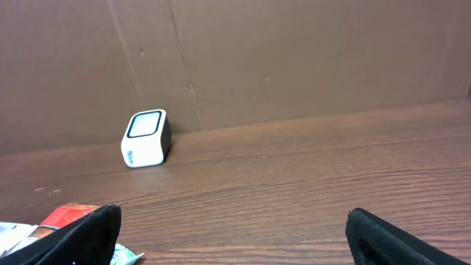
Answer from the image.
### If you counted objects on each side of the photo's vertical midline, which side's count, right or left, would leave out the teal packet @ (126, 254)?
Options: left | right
right

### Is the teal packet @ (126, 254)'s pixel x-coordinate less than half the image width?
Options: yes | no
yes

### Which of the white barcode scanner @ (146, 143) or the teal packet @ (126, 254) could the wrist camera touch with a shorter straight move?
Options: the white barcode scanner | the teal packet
the teal packet

